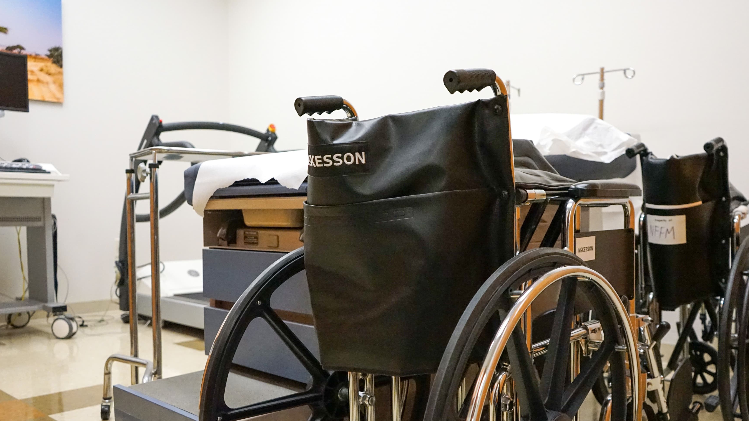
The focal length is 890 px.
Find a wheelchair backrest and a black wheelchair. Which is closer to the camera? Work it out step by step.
Wheelchair backrest: pixel (404, 230), depth ≈ 173.9 cm
Black wheelchair: pixel (714, 288), depth ≈ 271.3 cm
Depths: 173.9 < 271.3
Answer: wheelchair backrest
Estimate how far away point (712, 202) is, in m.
2.656
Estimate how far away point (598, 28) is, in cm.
395.4
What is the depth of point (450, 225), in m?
1.735
